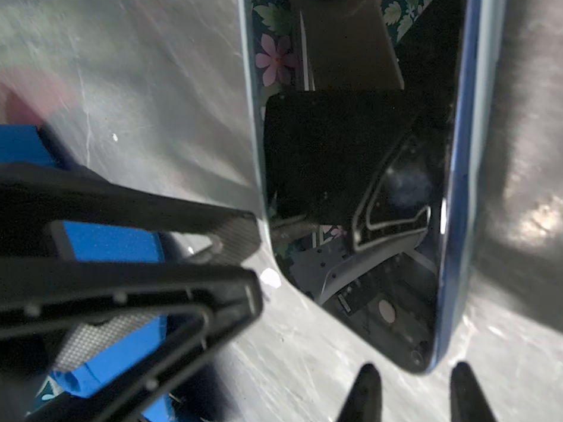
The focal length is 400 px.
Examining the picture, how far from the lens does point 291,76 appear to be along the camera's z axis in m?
0.11

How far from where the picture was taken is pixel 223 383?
27.9cm

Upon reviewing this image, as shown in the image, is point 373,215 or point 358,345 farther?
point 358,345

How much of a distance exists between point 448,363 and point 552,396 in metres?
0.03

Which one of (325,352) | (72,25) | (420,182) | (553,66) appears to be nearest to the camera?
(553,66)

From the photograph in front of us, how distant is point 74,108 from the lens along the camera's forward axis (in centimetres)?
28.2

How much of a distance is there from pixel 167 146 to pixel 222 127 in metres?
0.05

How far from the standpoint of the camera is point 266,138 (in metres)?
0.12

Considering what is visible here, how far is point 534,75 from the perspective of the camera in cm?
7.2

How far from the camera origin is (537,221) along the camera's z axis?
8.4cm

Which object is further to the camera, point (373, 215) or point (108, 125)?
point (108, 125)

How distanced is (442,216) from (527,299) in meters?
0.04

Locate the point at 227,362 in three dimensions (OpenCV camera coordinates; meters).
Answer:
(-0.026, 0.079, 0.262)

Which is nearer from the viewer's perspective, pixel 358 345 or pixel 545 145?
pixel 545 145

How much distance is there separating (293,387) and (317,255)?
0.376 feet

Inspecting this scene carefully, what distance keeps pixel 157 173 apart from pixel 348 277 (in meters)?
0.14

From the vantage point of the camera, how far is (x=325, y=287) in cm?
12.1

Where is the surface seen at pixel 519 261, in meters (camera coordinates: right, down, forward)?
(0.060, 0.013, 0.091)

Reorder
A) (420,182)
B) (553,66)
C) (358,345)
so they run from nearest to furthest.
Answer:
(553,66) < (420,182) < (358,345)

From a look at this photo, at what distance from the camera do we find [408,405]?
5.89 inches

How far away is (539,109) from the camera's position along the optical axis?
0.241ft

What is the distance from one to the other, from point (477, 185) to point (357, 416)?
5.6 cm

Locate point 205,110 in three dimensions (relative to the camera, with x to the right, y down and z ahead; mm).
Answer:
(-28, -39, 175)
